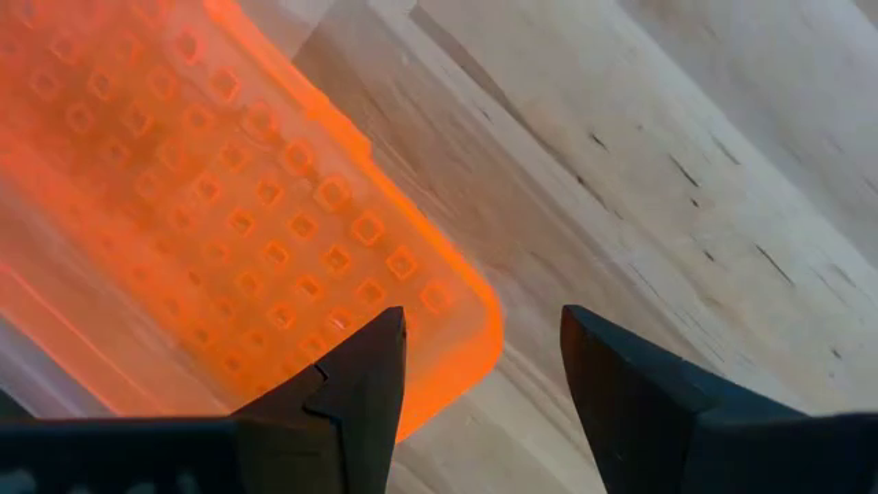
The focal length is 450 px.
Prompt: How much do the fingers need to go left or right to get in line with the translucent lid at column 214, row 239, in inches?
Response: 3.9 inches left or so.

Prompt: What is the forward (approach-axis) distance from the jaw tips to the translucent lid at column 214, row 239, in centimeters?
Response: 6.2 centimeters ahead.

